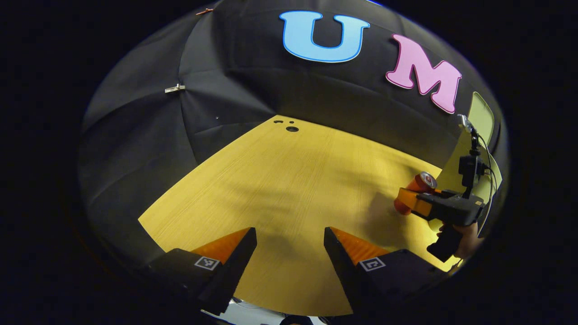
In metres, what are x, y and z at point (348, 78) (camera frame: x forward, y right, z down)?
(0.396, 0.213, -0.356)

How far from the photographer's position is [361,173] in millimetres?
402

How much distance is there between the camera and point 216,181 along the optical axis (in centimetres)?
31.9

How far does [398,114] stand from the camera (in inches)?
16.19

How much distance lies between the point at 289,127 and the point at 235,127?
0.274 metres

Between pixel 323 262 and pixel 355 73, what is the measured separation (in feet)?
2.023

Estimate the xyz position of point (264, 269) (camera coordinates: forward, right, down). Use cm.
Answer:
(17.7, -4.1, 19.4)

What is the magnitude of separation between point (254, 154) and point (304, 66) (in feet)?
1.359

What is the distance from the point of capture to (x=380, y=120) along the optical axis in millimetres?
473

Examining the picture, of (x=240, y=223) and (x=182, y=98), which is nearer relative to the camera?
(x=240, y=223)

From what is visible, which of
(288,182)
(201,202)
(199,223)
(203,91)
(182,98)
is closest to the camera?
(199,223)

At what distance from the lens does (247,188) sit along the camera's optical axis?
315 millimetres

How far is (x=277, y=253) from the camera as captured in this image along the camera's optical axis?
20.7cm

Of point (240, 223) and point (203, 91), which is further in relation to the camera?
point (203, 91)

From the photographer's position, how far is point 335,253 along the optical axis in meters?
0.102

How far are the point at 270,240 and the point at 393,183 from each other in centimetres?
41.4

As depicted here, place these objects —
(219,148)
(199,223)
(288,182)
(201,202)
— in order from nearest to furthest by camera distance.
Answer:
1. (199,223)
2. (201,202)
3. (288,182)
4. (219,148)

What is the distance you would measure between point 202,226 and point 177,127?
50.6cm

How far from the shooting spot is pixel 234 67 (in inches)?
18.53

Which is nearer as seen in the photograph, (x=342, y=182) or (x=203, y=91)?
(x=342, y=182)

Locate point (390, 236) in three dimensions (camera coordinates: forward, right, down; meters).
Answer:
(0.233, 0.233, 0.184)

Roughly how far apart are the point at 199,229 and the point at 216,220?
4.3 cm

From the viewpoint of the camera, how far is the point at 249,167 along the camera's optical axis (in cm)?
37.2
